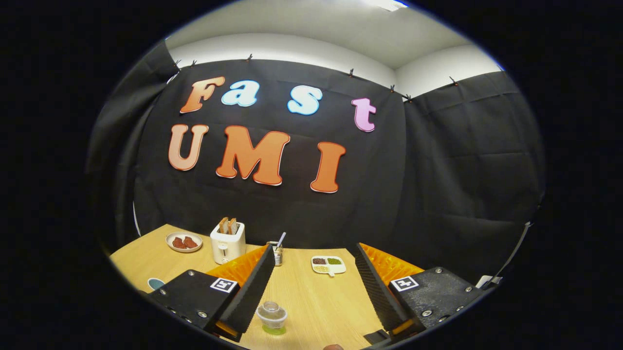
1. Which one is closer up, the white toaster at <227, 243> or the divided dish at <328, 264>?
The white toaster
2. Which one is closer up, the wooden table at <316, 296> or point <199, 138>?
The wooden table at <316, 296>
3. Which one is closer up, point <335, 257> or point <307, 125>?
Point <335, 257>
4. Say the depth of point <207, 112>. Measure in centimetres. A rough figure will do.
Approximately 71 cm
5. Say the depth of point <262, 74>. Measure in centimetres. A rough figure will do.
Approximately 76 cm
6. Estimate the distance from the camera to point <212, 192>. Measure in centimetres. A rough figure will do.
Approximately 73 cm
